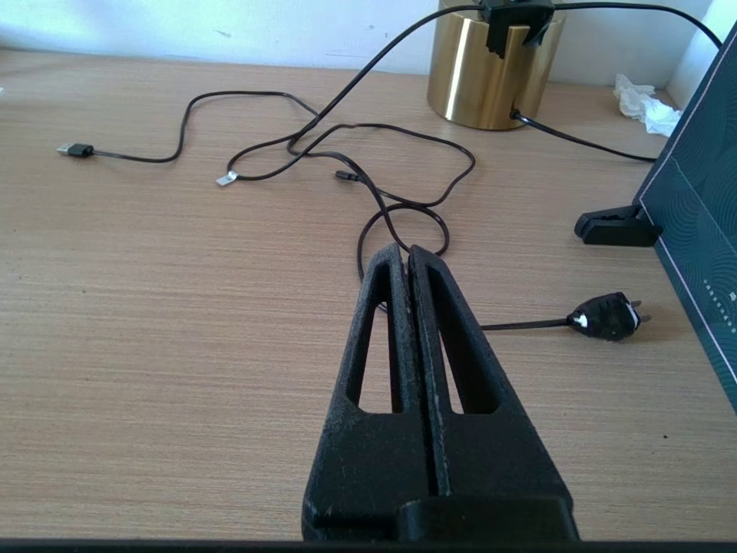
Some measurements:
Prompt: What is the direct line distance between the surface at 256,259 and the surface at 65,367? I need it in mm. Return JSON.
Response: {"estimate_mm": 141}

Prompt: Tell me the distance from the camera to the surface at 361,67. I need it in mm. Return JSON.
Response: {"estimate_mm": 578}

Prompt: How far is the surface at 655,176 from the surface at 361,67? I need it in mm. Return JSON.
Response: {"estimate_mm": 336}

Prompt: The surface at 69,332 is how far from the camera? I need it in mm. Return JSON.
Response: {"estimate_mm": 319}

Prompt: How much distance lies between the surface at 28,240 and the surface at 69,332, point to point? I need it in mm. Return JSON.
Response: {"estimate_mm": 103}

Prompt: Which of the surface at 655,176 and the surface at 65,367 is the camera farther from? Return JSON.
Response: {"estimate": "surface at 655,176"}

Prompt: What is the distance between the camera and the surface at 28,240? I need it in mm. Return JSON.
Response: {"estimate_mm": 371}

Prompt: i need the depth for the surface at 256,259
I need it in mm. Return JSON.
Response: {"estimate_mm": 370}

